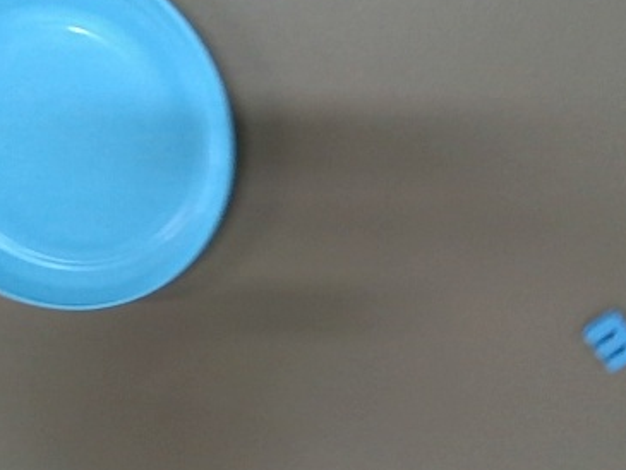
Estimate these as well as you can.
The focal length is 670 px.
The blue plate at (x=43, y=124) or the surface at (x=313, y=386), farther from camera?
the surface at (x=313, y=386)
